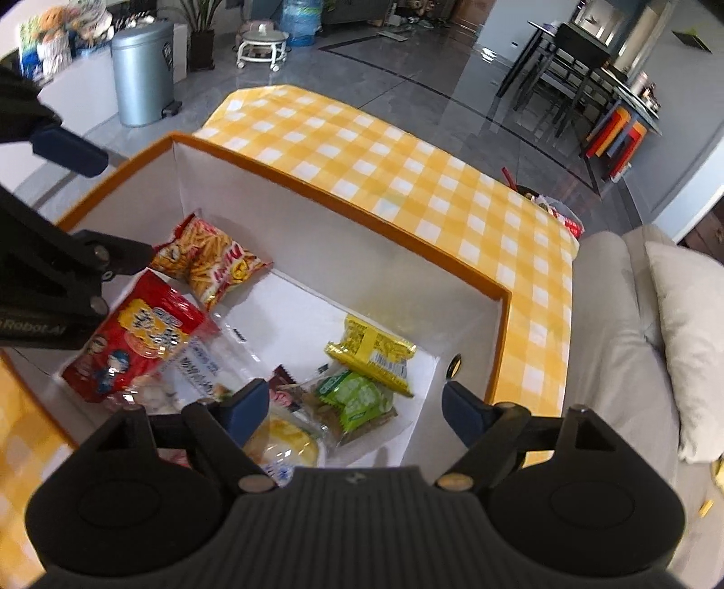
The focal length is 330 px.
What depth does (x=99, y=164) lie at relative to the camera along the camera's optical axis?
0.136m

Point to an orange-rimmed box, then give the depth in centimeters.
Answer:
[340,245], 24.9 centimeters

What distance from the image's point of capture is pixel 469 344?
0.243 meters

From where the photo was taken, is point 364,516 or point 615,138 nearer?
point 364,516

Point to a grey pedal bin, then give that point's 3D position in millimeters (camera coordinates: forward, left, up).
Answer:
[140, 73], at (810, 768, 827)

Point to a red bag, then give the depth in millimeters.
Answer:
[136, 345], 216 millimeters

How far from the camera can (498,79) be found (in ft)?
8.153

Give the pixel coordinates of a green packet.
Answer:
[358, 399]

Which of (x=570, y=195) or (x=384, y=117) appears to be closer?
(x=384, y=117)

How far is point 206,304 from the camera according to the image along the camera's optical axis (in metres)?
0.245

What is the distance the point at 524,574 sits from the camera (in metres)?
0.032

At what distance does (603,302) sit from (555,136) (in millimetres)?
2230

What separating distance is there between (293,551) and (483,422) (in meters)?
0.070

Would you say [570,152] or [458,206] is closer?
[458,206]

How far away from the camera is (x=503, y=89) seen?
2112mm

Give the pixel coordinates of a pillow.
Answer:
[693,335]

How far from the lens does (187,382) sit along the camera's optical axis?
0.694 feet

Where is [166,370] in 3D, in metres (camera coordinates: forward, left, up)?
(0.212, 0.135, -0.046)

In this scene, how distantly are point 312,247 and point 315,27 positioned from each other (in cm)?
227.5

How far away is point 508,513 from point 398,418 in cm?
22.9

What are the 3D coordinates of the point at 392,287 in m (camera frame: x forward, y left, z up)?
(0.258, -0.028, 0.013)

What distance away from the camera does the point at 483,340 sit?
0.720 ft

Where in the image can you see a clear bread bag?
(285, 440)
